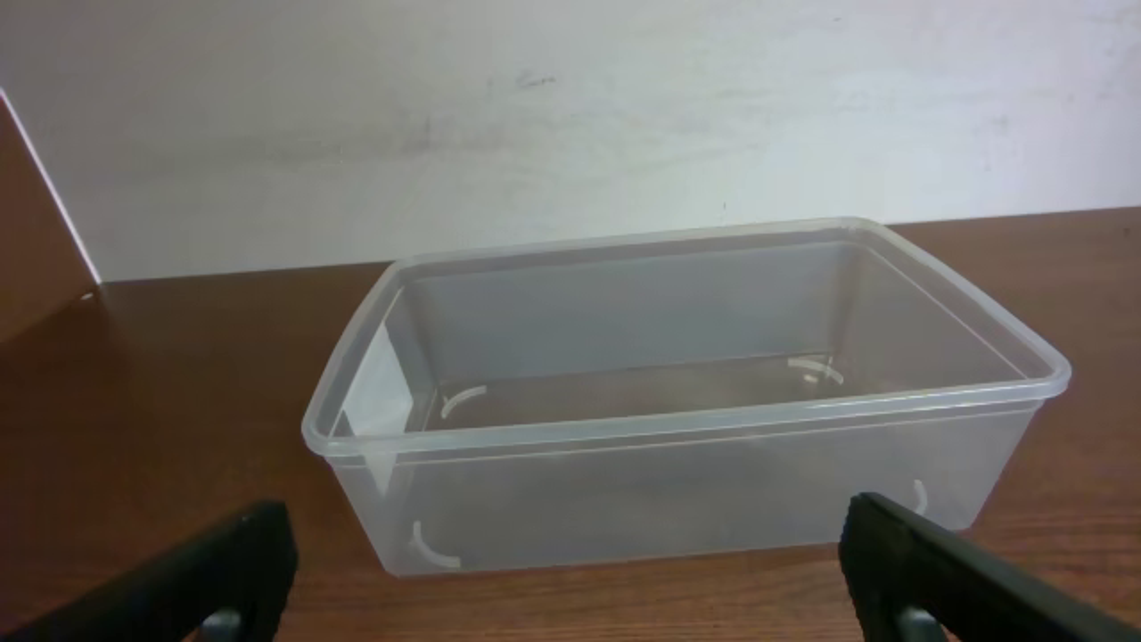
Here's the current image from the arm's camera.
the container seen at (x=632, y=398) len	0.31 m
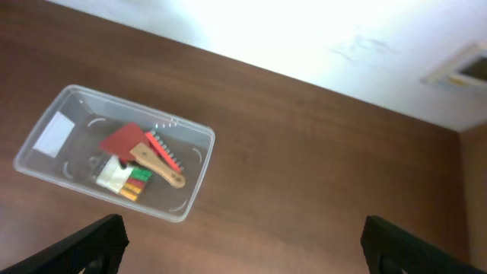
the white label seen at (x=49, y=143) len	0.08 m
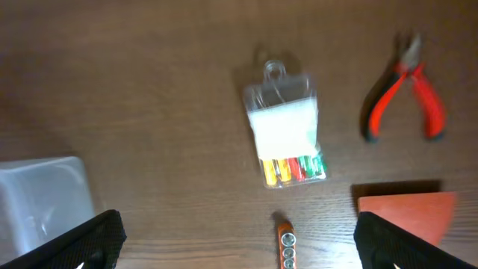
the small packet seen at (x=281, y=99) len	0.13 m
